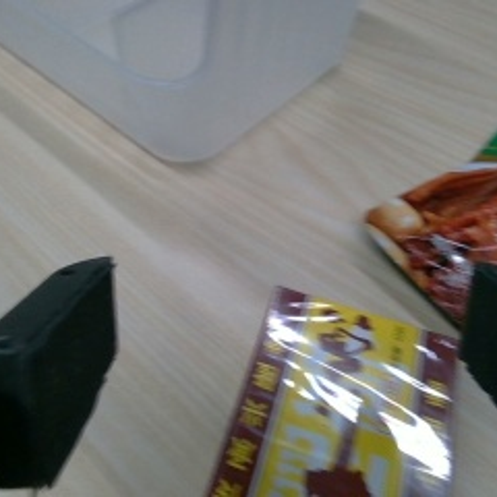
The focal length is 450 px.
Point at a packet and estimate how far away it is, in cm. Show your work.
Pixel: (340, 425)
Edge pixels: (242, 392), (451, 400)
Span in the image = √((451 − 242)² + (400 − 392)²) = 209 px
Physical span ≈ 6.5 cm
Depth = focal length × physical span / span in the image = 450 × 6.5 / 209 = 14.0 cm
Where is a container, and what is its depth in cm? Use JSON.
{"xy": [203, 81], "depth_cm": 16.0}
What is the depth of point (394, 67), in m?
0.25
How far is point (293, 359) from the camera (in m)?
0.14
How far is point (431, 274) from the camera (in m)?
0.17
